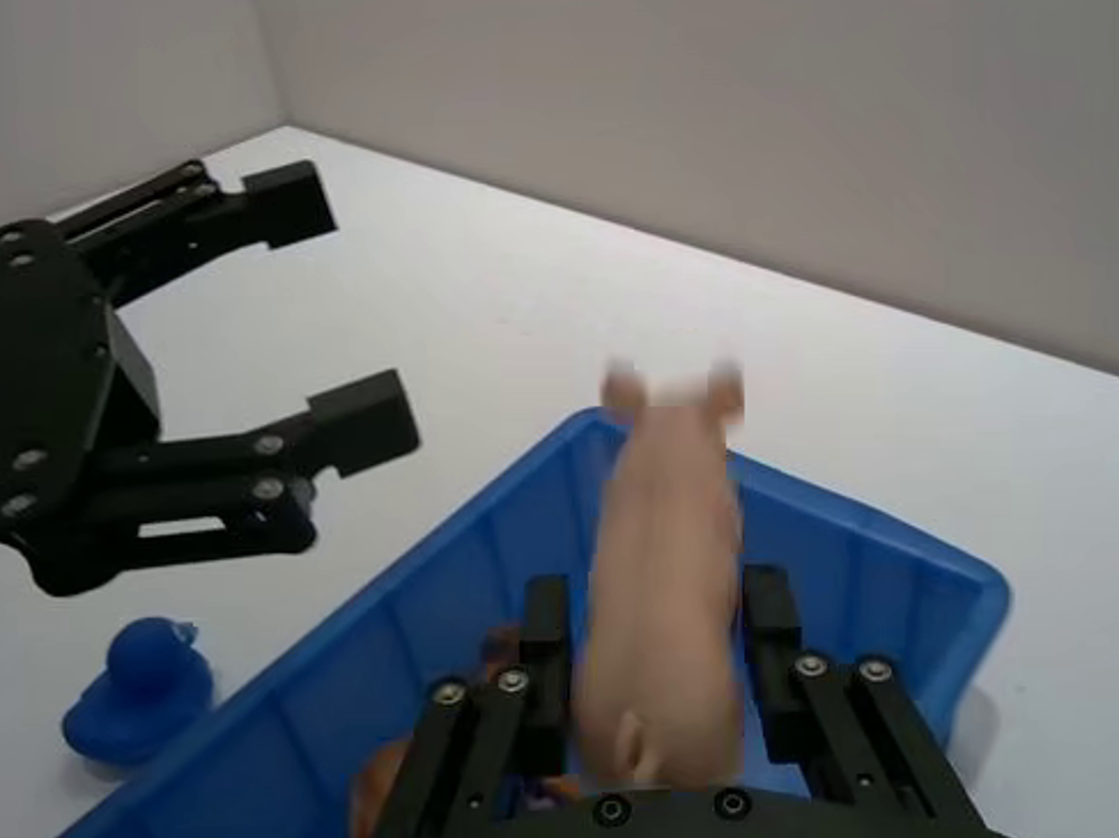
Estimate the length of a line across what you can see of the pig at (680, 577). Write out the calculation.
Real span ~ 2.6 cm
Endpoints: (592, 577), (737, 578)
Span in the image = sqrt((737 - 592)**2 + (578 - 577)**2) = 145 px
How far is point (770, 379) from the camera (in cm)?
49.8
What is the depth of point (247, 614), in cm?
39.4
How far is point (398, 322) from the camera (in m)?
0.578
